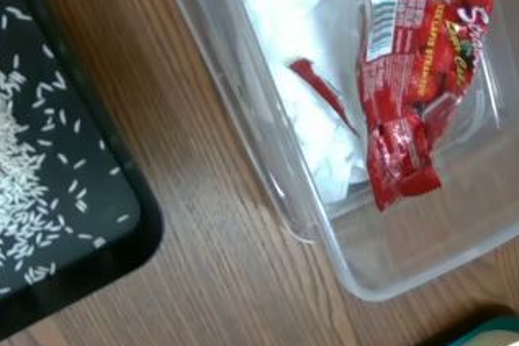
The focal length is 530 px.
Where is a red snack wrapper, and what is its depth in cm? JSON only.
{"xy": [426, 20], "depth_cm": 27.1}
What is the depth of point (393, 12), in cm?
26.6
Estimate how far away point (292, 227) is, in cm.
34.0
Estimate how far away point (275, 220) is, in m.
0.335
